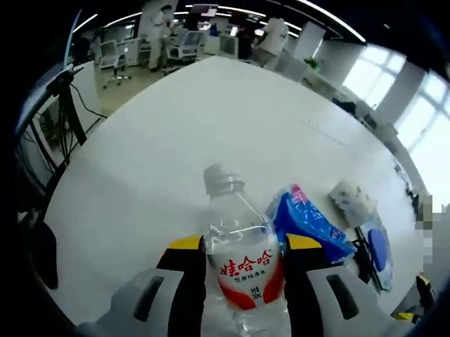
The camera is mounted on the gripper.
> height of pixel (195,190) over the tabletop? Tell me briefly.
It's 0.0 centimetres up.
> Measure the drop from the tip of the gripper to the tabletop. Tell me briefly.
The tips are 4.1 centimetres up.
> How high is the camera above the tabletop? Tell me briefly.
The camera is at 16.7 centimetres.
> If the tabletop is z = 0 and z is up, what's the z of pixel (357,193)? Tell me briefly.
It's 5.7 centimetres up.
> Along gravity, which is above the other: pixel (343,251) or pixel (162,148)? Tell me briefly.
It's pixel (343,251).
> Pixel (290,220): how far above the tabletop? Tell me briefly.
Its height is 2.8 centimetres.
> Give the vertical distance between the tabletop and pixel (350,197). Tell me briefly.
Its height is 4.6 centimetres.
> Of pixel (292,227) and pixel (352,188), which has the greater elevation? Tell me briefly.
It's pixel (352,188).
